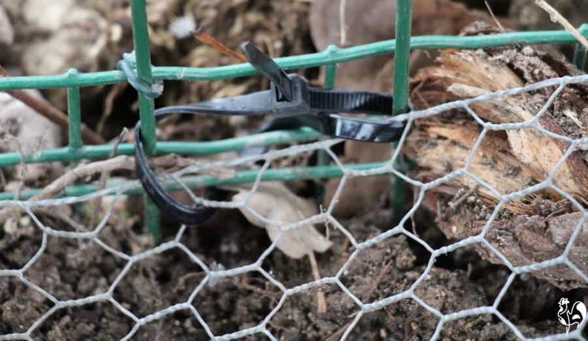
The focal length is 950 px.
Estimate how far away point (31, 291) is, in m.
0.194
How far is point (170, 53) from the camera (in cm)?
24.7
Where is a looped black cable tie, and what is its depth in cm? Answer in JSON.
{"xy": [288, 116], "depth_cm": 19.5}
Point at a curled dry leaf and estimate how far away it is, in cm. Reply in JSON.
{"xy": [283, 215], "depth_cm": 20.0}
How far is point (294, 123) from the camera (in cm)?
20.3
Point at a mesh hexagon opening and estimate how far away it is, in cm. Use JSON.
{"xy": [85, 323], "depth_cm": 19.4}
